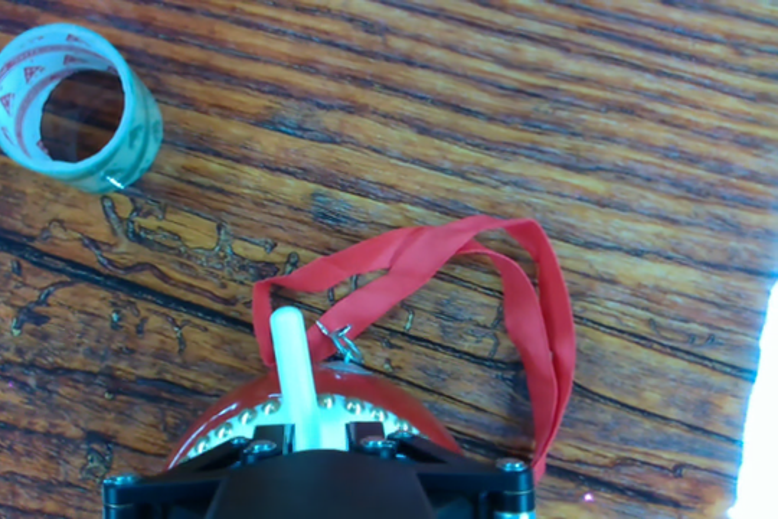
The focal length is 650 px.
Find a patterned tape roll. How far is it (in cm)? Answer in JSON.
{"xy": [55, 51], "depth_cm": 39.9}
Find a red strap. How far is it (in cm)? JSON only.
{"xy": [411, 251], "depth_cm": 41.6}
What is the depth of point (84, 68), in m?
0.434
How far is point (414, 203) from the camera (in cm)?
42.9
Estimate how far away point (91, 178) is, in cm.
39.0
